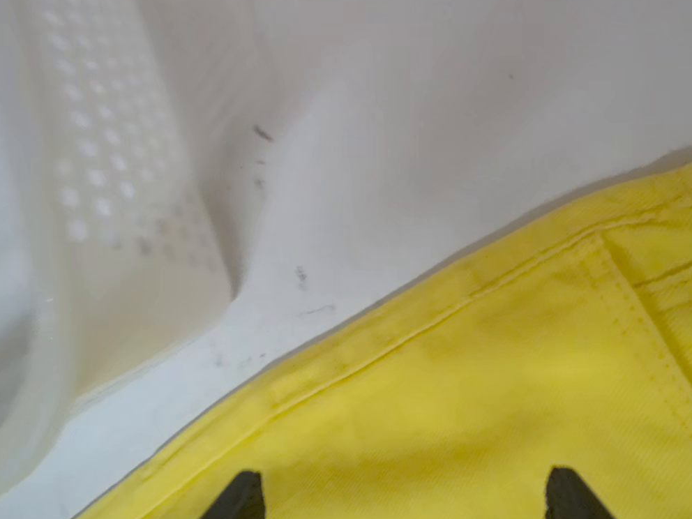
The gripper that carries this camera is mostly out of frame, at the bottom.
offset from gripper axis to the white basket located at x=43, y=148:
9 centimetres to the left, 5 centimetres up.
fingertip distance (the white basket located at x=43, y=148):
12 centimetres.
